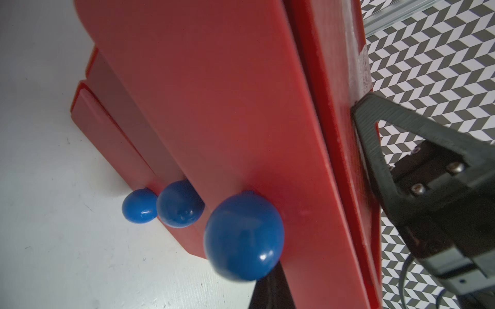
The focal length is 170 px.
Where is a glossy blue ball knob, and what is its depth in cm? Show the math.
Location: (179, 202)
Opposite edges: (166, 187), (191, 224)
Span in pixels = sqrt((191 - 166)^2 + (224 - 187)^2) = 45 px
True span ≈ 2.9 cm
Distance from the camera = focal length * true span / span in pixels = 170 * 2.9 / 45 = 11.0 cm
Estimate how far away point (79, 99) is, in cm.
13.0
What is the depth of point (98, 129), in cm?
14.4
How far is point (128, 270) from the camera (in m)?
0.183
